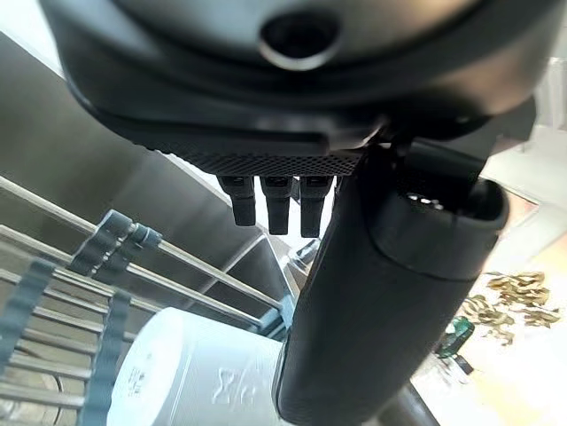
1. For this image, determine the depth of point (339,158).
74 mm
2. What's the depth of point (408,334) in this frame?
64 mm
3. Camera-to-point (359,355) range?
70 mm
